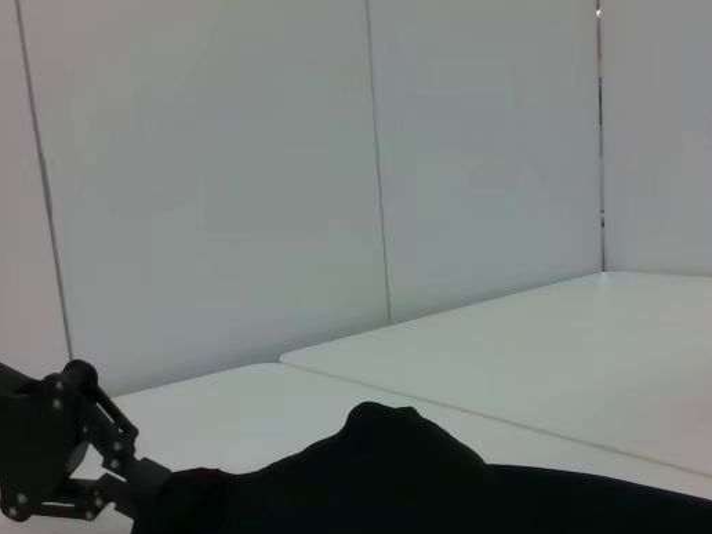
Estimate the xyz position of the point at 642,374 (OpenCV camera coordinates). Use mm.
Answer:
(241, 91, 713)

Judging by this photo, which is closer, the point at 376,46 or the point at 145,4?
the point at 145,4

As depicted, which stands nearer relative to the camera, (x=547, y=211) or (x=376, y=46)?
(x=376, y=46)

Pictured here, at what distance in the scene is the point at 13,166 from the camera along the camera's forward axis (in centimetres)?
73.6

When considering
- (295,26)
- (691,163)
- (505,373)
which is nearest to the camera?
(505,373)

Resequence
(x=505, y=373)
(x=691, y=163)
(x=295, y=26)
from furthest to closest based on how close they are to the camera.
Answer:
(x=691, y=163)
(x=295, y=26)
(x=505, y=373)

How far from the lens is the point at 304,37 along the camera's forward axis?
0.896 metres

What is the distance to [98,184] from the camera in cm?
78.3

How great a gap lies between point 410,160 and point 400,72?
102 mm

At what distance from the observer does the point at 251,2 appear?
2.810 ft

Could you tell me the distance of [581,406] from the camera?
0.641 metres

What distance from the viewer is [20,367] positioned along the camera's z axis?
756mm

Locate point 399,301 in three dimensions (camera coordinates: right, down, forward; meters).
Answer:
(0.053, 0.042, 1.015)

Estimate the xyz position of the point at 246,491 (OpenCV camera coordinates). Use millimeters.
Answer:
(-66, 136, 502)

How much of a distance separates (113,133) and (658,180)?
0.726 metres

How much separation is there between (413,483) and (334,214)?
47.9cm

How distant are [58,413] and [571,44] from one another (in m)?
0.904

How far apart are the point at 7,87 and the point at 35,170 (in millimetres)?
74

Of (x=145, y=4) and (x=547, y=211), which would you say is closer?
(x=145, y=4)

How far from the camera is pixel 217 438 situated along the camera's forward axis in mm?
641

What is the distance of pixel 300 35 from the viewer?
0.893 meters

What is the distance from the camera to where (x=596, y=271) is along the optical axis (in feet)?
4.024

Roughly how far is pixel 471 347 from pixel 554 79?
1.471 ft
